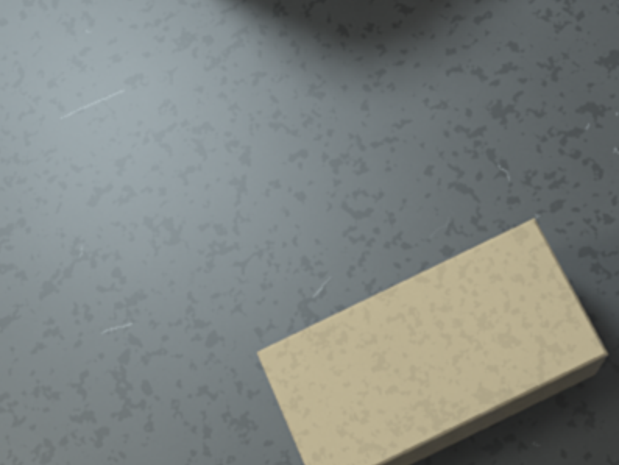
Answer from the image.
I want the one farther from the camera, the box @ (432, 361) or the surface at (448, 153).
=> surface at (448, 153)
What's the camera depth reading for the surface at (25, 136) in metres? Number only.
=> 0.379
Is it the case that the surface at (286, 364) is closer to the camera than the surface at (569, 14)?
=> Yes.
Depth estimate for the surface at (529, 381), please. (in metres) Number only.
=> 0.271
the depth at the surface at (125, 108) in metres? Number only.
=> 0.374
Judging from the image, how far is the surface at (125, 108) from the box @ (432, 361) in metres? Number only.
=> 0.167
I want to know how far the surface at (448, 153) is from the surface at (569, 14). (in metres) Number only.
=> 0.071
